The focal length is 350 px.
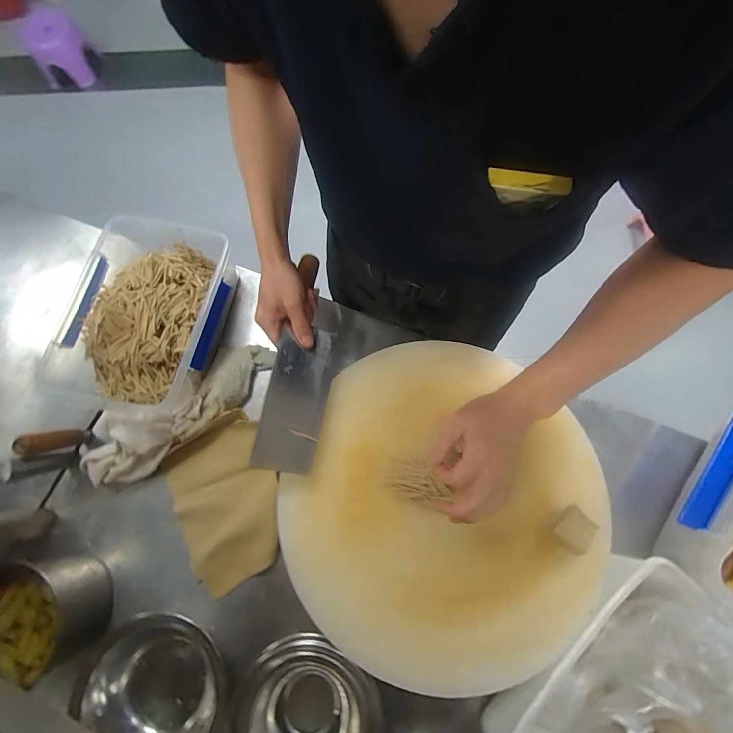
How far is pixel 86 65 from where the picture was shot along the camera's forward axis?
1.762m

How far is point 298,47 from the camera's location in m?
0.260

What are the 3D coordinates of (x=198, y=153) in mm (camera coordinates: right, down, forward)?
(-897, -1138, 1874)

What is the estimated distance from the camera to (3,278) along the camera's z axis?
0.677 m

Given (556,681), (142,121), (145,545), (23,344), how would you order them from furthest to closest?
(142,121) → (23,344) → (145,545) → (556,681)

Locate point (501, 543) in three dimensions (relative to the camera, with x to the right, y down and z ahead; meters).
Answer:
(0.176, 0.231, 0.457)

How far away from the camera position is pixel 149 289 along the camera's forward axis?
560 mm

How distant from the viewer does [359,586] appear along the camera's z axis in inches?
17.32

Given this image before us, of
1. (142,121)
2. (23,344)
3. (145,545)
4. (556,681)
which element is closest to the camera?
(556,681)

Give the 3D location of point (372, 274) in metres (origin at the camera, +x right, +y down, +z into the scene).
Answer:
(0.008, -0.120, 0.454)

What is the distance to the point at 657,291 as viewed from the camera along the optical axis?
1.058 feet

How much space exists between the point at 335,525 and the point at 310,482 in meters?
0.064

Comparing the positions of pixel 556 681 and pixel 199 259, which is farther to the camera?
pixel 199 259

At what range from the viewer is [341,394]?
1.668ft

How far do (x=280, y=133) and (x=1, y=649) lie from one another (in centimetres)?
74.8

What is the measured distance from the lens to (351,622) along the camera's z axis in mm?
423

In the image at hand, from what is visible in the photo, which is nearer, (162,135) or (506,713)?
(506,713)

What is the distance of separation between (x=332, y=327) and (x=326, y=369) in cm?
15.5

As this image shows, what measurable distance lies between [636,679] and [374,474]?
366mm

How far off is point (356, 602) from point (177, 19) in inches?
26.25

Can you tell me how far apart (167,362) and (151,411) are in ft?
0.255

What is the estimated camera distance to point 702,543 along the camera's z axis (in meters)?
0.443

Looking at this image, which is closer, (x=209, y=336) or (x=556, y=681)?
(x=556, y=681)
